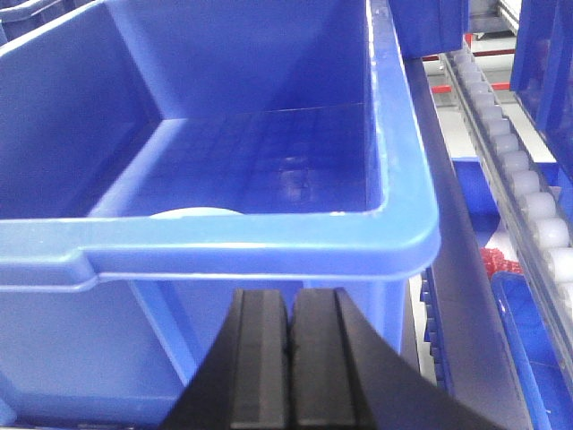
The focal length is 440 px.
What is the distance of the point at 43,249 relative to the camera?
14.8 centimetres

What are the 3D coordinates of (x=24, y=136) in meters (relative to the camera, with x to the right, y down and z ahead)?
(-0.242, -0.059, 0.415)

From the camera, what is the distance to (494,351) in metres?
0.25

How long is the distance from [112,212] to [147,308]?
1.078 feet

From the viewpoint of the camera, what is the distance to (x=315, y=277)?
0.13m

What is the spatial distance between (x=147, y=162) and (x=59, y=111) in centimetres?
11.5

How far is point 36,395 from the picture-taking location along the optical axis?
261mm

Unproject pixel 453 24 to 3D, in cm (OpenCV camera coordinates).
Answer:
(22.5, -23.6, 59.9)

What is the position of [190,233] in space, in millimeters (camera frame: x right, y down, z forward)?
(-30, 10, 137)

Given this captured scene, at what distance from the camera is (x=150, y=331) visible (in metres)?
0.18

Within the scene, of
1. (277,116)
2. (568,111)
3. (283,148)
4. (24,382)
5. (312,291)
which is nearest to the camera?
(312,291)

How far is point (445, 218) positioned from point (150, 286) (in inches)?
10.90

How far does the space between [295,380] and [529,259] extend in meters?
0.34

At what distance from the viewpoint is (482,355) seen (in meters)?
0.25

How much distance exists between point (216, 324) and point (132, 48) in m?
0.51

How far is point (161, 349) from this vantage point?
7.86 inches

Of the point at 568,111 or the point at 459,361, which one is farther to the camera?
the point at 568,111

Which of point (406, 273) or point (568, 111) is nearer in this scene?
point (406, 273)

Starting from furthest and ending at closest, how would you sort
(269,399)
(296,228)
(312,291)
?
1. (296,228)
2. (312,291)
3. (269,399)

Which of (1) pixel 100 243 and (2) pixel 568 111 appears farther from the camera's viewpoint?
(2) pixel 568 111

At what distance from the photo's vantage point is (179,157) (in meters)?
0.55

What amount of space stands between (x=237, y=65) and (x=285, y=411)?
0.55 meters

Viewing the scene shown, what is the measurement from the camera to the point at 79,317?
18.6cm
